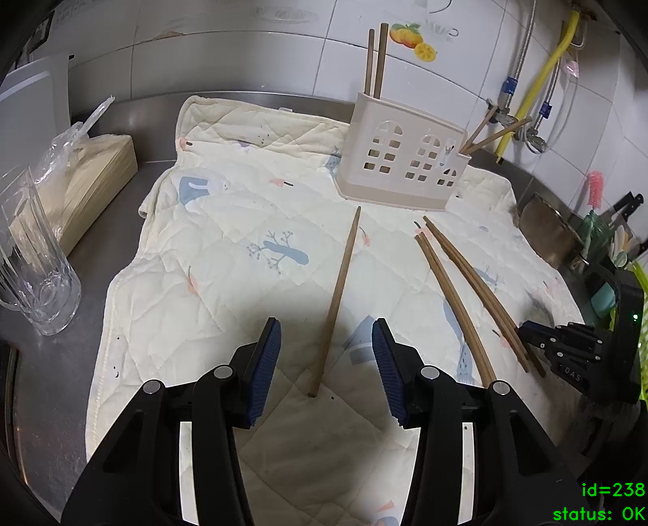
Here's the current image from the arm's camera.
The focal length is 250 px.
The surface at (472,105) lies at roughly 379mm from the camera.
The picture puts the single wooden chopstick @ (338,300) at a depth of 210mm.
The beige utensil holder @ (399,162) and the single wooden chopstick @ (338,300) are 206mm apart.
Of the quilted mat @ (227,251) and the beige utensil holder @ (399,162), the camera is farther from the beige utensil holder.
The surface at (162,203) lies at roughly 225mm from the camera.
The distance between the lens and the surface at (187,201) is 251mm.
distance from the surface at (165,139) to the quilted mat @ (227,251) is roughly 279mm
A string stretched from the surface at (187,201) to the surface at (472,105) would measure 547mm.
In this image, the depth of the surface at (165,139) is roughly 315mm.
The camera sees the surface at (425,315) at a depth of 216mm.
